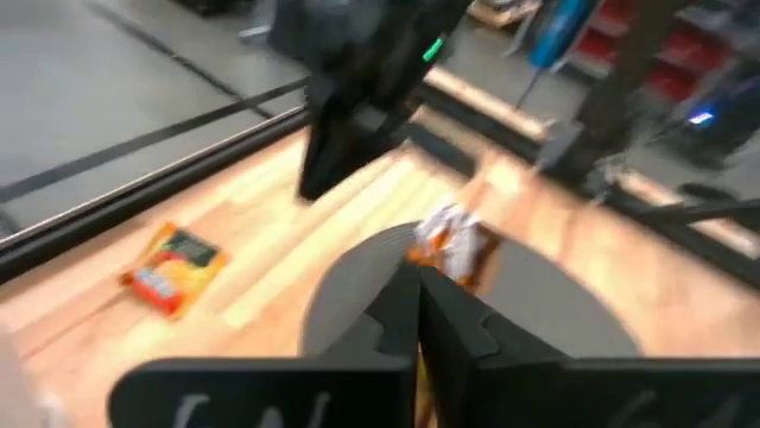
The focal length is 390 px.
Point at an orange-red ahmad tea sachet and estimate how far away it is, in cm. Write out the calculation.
Location: (181, 262)
Opposite edges: (147, 302), (199, 239)
Size in pixels = sqrt((199 - 147)**2 + (302 - 239)**2) = 82 px
True size ~ 7.2 cm
Depth = focal length * true size / size in pixels = 390 * 7.2 / 82 = 34.2 cm
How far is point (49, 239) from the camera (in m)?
0.300
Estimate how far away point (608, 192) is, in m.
0.623
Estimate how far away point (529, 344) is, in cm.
6.2
